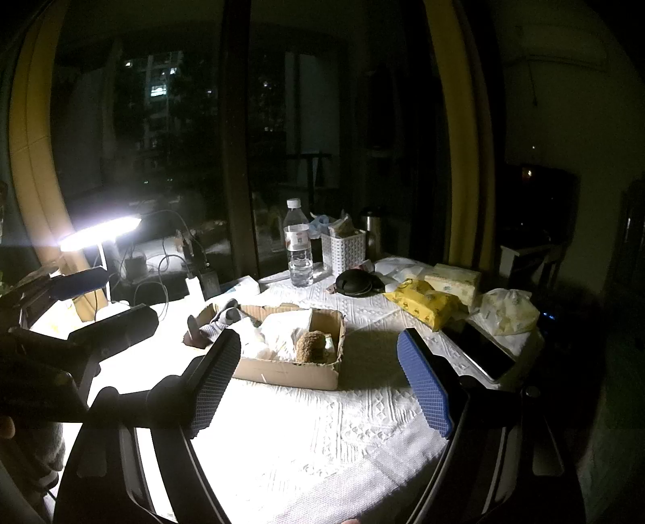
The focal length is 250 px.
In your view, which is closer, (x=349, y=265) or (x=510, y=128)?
(x=349, y=265)

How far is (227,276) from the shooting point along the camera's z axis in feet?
2.276

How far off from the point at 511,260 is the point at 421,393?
3.837 feet

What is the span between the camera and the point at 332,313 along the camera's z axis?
1.386ft

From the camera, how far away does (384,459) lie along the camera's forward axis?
22.4cm

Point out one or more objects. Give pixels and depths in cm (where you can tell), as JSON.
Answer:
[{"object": "phone", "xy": [484, 353], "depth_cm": 35.2}, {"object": "glove", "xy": [224, 317], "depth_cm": 41.4}, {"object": "lit desk lamp", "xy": [99, 230]}]

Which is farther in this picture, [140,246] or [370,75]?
[370,75]

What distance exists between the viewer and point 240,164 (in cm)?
60.9

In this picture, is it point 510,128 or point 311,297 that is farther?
point 510,128

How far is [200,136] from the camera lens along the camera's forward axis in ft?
1.780

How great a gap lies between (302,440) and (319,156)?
2.372ft

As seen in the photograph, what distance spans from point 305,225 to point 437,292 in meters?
0.344

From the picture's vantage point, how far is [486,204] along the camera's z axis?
0.798 metres

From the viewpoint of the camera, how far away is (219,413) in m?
0.293

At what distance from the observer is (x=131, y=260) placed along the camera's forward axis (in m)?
0.474

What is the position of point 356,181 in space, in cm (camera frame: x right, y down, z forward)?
(13.1, -27.8, 81.9)

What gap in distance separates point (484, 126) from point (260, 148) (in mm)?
798

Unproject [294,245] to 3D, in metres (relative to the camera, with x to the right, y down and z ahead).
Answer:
(-0.059, -0.041, 0.597)
